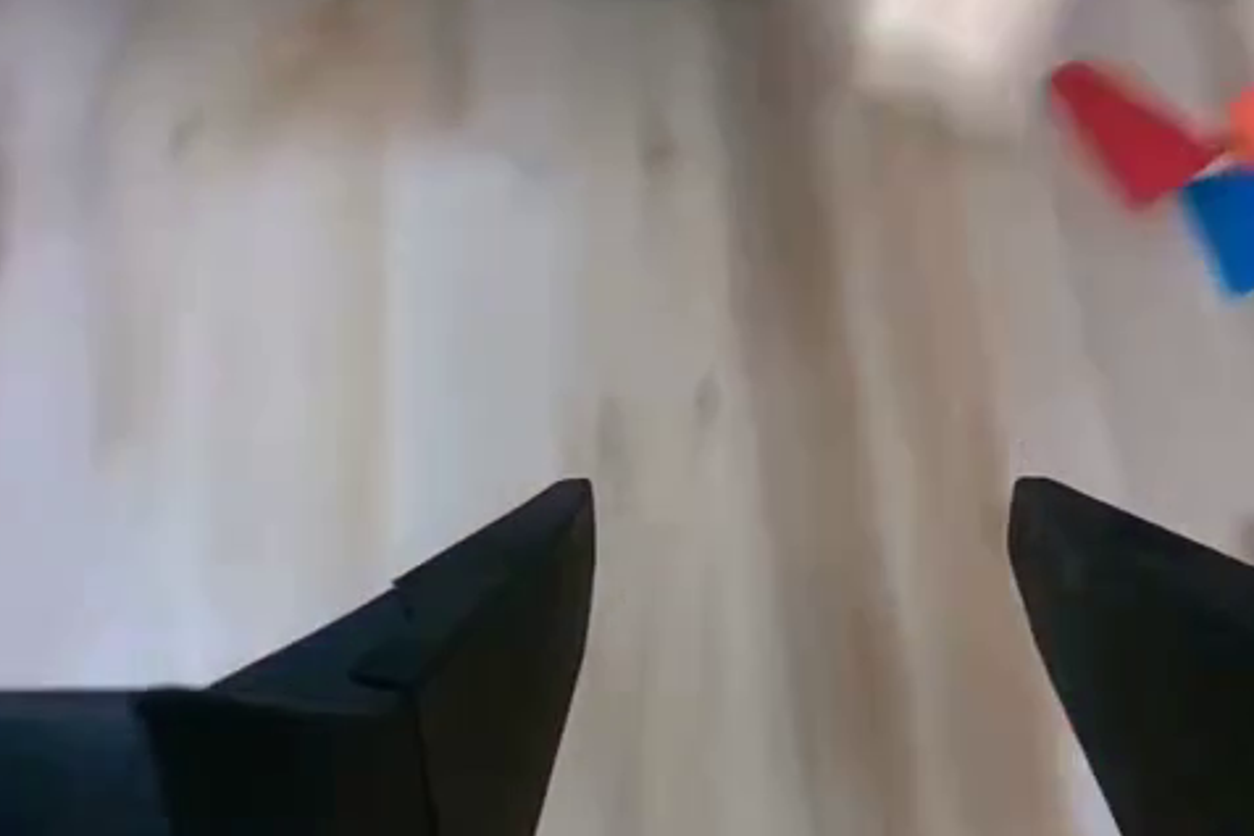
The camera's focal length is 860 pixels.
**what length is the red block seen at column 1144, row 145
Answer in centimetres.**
Roughly 5.4 centimetres at its longest.

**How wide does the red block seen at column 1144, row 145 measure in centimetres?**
I'd put it at 3.0 centimetres.

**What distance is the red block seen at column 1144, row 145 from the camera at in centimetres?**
The depth is 30.2 centimetres.

